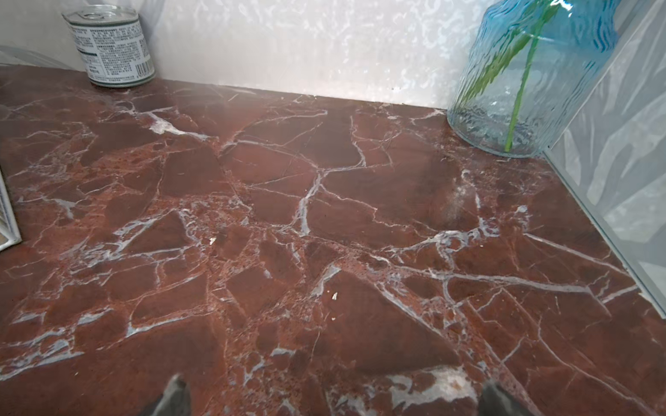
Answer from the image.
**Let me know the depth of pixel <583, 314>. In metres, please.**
Its depth is about 0.208 m.

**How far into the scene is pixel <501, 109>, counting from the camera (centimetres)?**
About 33.4 cm.

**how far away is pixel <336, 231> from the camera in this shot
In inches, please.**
That's 9.4 in.

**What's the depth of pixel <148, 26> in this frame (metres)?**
Pixel <148, 26> sits about 0.382 m away.

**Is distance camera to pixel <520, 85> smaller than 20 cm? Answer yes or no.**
no

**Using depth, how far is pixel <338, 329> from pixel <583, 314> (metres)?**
approx 0.183 m

